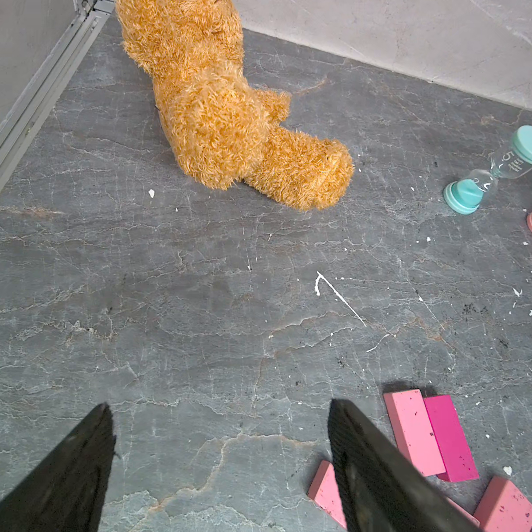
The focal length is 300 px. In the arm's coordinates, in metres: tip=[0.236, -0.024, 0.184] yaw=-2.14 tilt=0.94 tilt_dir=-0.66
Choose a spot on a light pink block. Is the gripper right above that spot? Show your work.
Light pink block: pixel (504, 512)
Spot straight below the gripper: (198, 417)
Gap right in the image ≈ 0.247 m
Gap up in the image ≈ -0.064 m
Image right, in the arm's axes = (cos(yaw), sin(yaw)) = (cos(-2.14), sin(-2.14)) = (-0.539, -0.842)
Image up, in the arm's axes = (-sin(yaw), cos(yaw)) = (0.842, -0.539)
Move = gap right × image right + gap up × image up = 0.247 × (-0.539, -0.842) + (-0.064) × (0.842, -0.539) = (-0.187, -0.173) m
Goal = tip + move = (0.236, -0.024) + (-0.187, -0.173) = (0.049, -0.197) m
Distance to move = √((-0.187)² + (-0.173)²) = 0.255 m
Lined up (within 0.02 m)? 0.255 ≥ 0.02, so no
